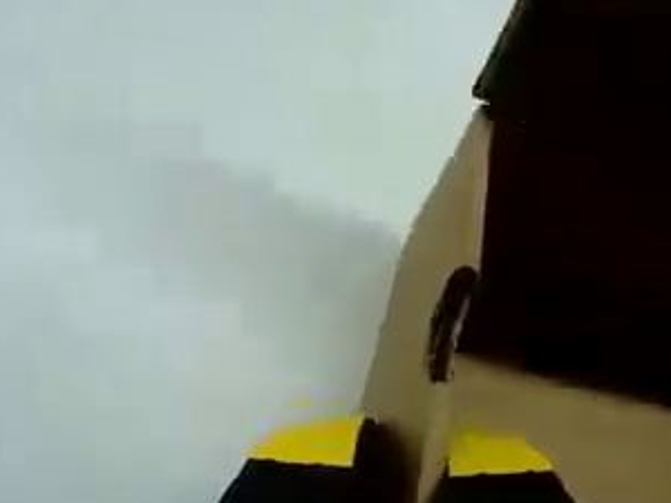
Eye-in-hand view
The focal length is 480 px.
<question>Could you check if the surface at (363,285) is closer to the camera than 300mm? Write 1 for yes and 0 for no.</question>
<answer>1</answer>
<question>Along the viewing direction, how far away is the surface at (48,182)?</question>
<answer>182mm</answer>
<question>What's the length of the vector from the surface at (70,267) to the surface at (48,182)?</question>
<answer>45mm</answer>
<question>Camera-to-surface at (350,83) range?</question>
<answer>261mm</answer>
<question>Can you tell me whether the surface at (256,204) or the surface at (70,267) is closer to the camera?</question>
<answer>The surface at (70,267)</answer>
